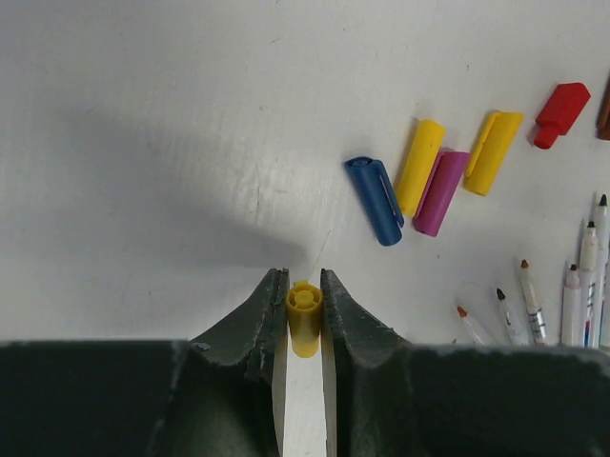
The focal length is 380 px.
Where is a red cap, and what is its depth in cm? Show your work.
Location: (560, 114)
Endpoints: (538, 146), (578, 83)
Size in pixels = √((578 - 538)² + (146 - 83)²) = 75 px
Actual size ≈ 3.5 cm
Distance = focal length × actual size / size in pixels = 380 × 3.5 / 75 = 17.7 cm
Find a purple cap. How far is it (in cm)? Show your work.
Location: (440, 191)
Endpoints: (424, 233), (454, 152)
Size in pixels = √((454 - 424)² + (233 - 152)²) = 86 px
Actual size ≈ 3.9 cm
Distance = focal length × actual size / size in pixels = 380 × 3.9 / 86 = 17.2 cm
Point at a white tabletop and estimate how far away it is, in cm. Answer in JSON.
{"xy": [143, 143], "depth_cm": 12.7}
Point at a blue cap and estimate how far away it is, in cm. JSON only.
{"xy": [374, 200], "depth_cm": 15.7}
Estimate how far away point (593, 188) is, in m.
0.226
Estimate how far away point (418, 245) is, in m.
0.184
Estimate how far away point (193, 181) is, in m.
0.136
